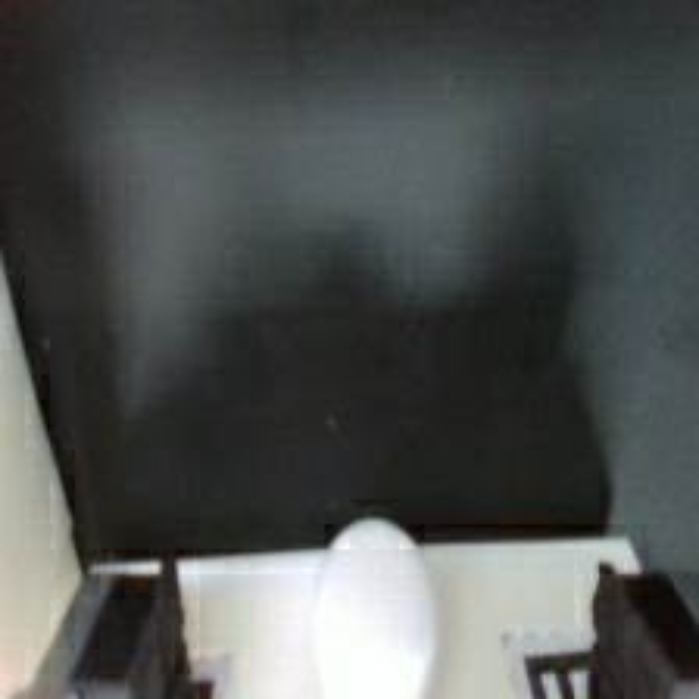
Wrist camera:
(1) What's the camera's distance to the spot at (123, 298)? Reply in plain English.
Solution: It's 8.7 centimetres away.
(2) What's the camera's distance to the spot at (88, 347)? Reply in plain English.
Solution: It's 8.9 centimetres away.
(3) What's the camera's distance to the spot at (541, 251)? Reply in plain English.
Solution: It's 8.8 centimetres away.
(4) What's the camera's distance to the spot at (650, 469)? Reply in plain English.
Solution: It's 10.4 centimetres away.
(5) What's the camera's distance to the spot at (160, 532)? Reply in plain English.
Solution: It's 10.2 centimetres away.
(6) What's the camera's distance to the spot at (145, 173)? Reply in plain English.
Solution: It's 8.0 centimetres away.
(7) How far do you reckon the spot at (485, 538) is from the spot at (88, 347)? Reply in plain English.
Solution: I get 7.9 centimetres.
